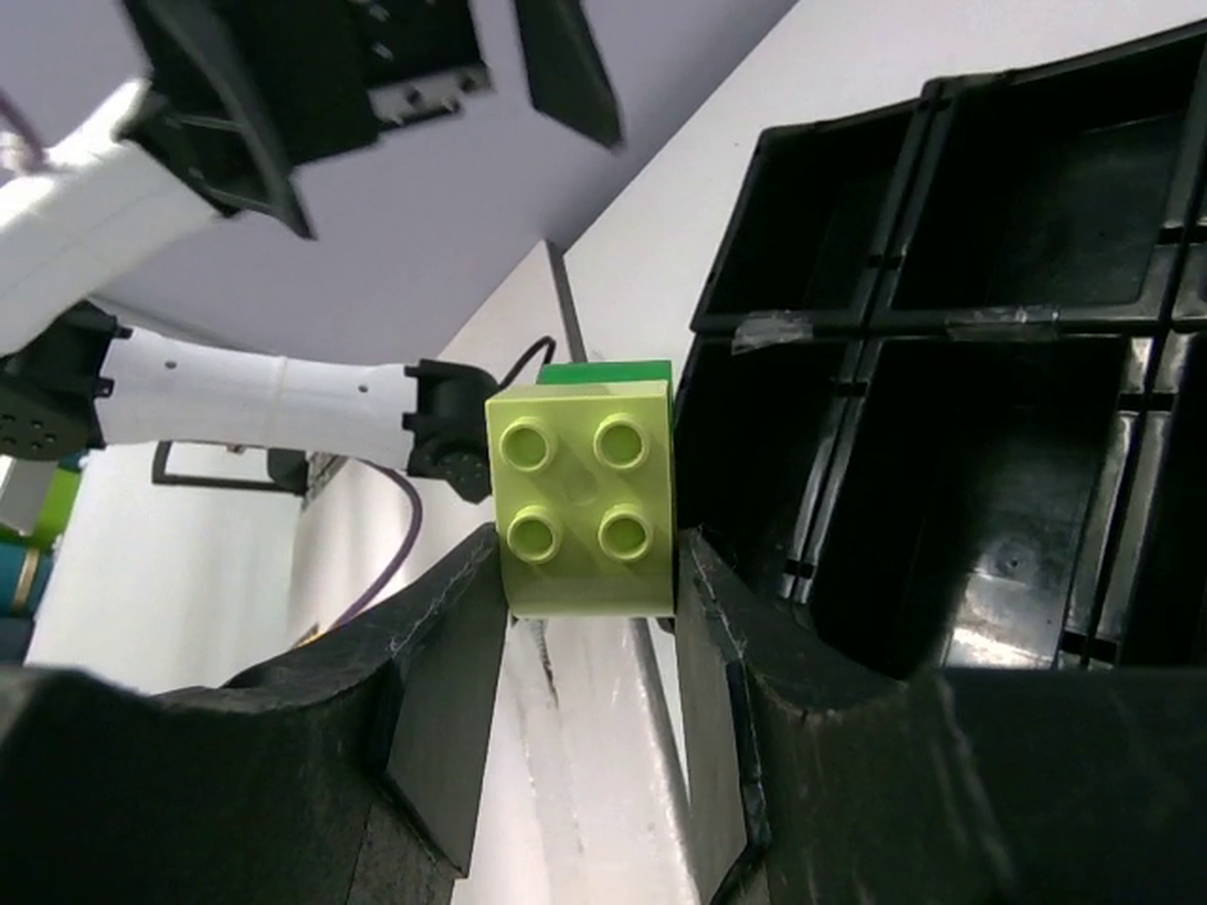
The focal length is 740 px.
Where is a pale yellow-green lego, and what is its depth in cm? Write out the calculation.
Position in the image: (581, 494)
Endpoints: (493, 493), (674, 488)
Apparent size = √((674 - 493)² + (493 - 488)²) = 181 px
True size ≈ 3.2 cm
Depth = focal length × true size / apparent size = 740 × 3.2 / 181 = 13.1 cm
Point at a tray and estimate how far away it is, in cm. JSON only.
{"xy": [979, 244], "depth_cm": 38.4}
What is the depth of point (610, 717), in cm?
50.2
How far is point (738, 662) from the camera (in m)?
0.08
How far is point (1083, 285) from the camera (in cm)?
35.6
